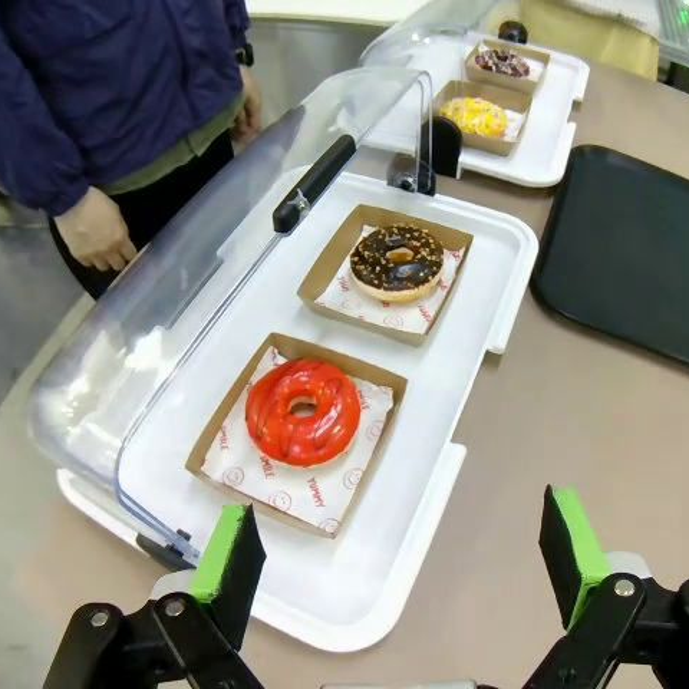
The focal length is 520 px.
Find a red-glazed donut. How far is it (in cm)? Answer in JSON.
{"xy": [297, 441], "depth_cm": 39.0}
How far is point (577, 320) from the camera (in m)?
0.491
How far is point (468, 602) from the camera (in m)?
0.355
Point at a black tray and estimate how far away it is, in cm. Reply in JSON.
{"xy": [639, 264], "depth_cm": 53.5}
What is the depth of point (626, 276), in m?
0.526
